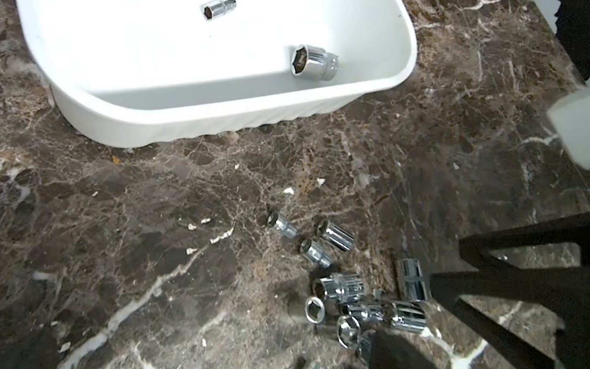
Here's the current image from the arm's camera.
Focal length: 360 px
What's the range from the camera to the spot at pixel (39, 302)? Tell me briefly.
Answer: 0.156 m, roughly.
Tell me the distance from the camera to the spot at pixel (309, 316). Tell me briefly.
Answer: The camera is 0.215 m from the spot at pixel (309, 316).
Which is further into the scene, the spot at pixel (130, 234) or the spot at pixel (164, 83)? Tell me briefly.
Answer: The spot at pixel (164, 83).
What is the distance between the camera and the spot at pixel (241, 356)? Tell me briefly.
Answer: The camera is 0.204 m from the spot at pixel (241, 356).
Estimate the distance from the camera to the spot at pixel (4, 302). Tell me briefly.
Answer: Close to 0.148 m.
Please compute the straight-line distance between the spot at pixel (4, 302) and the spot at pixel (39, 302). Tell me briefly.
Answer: Approximately 0.015 m.
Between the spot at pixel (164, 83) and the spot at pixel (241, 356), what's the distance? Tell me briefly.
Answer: I'd say 0.158 m.
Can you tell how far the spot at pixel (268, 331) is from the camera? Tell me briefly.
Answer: The depth is 0.217 m.
